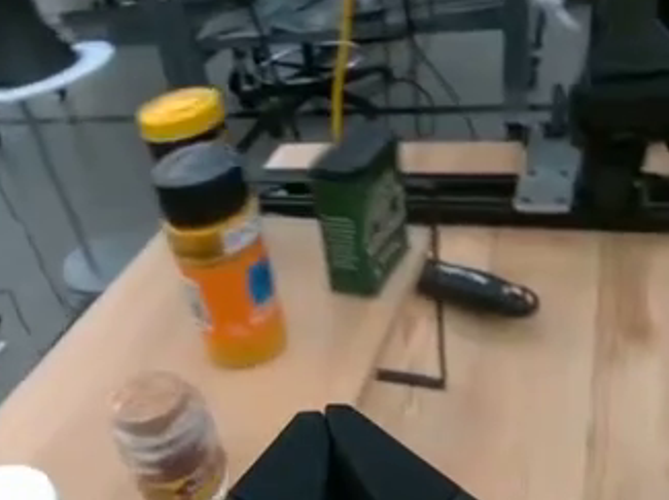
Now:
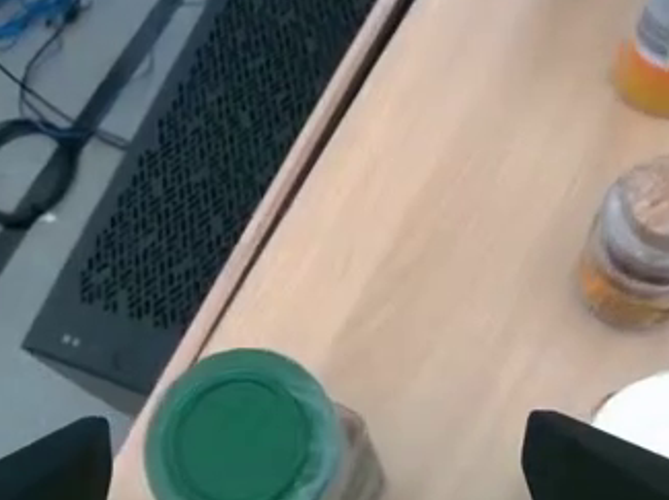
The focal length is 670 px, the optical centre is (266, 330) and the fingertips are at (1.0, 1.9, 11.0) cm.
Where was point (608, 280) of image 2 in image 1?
[143, 477]
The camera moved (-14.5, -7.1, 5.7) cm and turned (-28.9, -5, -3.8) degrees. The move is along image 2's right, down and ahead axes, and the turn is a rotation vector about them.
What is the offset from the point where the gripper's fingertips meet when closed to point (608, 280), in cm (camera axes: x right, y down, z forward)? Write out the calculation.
In image 1: (143, 477)
Lens distortion: small
Without the rotation = (143, 477) rotated by (28.9, 5, 3.8) degrees = (204, 125)
Disparity in x = 204 - 608 = -404 px
Pixels from centre = 204 - 266 = -62 px
Depth = (focal length * move right - pixels from centre * move ahead) / disparity = (670 * (-14.5) - (-62) * 5.7) / (-404) = (-9715 - (-353.4)) / (-404) = -9361.6 / (-404) = 23.2 cm
Right of the camera = (x - centre x) * depth / focal length = (608 - 266) * 23.2 / 670 = 11.8 cm
Down from the camera = (y - centre y) * depth / focal length = (280 - 330) * 23.2 / 670 = -1.7 cm
From the fingertips = (right, down, depth) - fingertips = (11.8, -1.7, 23.2) - (1.0, 1.9, 11.0) = (10.8, -3.6, 12.2) cm
Between the fingers? no
